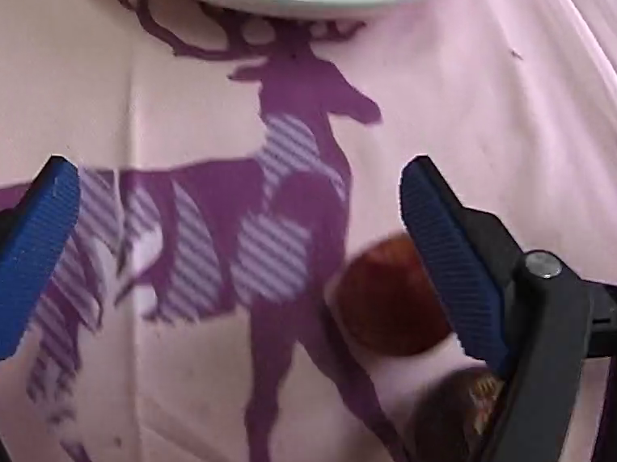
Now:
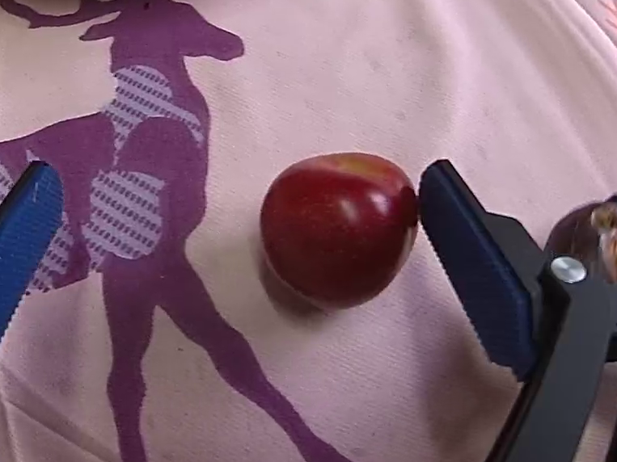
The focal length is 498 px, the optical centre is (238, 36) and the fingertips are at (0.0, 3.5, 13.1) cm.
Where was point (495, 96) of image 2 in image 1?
[572, 190]
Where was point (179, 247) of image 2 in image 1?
[320, 293]
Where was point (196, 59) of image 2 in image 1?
[339, 119]
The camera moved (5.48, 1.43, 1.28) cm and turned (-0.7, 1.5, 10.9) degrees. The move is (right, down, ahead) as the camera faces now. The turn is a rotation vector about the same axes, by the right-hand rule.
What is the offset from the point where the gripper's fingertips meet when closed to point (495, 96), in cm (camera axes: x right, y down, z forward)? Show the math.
In image 1: (572, 190)
Lens distortion: too large to triangulate
Estimated depth ~ 16.2 cm
Right of the camera ~ 9.3 cm
Down from the camera ~ 2.2 cm
Offset = (right, down, depth) - fingertips = (9.3, 2.2, 16.2) - (0.0, 3.5, 13.1) = (9.3, -1.3, 3.1) cm
Would closing now pinch that exact spot? no
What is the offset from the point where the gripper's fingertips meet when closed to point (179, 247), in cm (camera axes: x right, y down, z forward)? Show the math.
In image 1: (320, 293)
Lens distortion: too large to triangulate
Estimated depth ~ 13.4 cm
Right of the camera ~ -1.7 cm
Down from the camera ~ 6.1 cm
Offset = (right, down, depth) - fingertips = (-1.7, 6.1, 13.4) - (0.0, 3.5, 13.1) = (-1.7, 2.6, 0.3) cm
Would closing now pinch that exact spot? no
